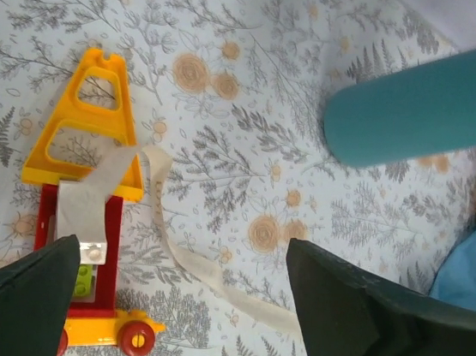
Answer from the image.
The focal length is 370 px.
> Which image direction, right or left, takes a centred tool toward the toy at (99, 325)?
left
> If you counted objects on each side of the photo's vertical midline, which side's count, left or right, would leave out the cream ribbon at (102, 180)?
right
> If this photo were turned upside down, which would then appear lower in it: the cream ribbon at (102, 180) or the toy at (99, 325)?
the cream ribbon
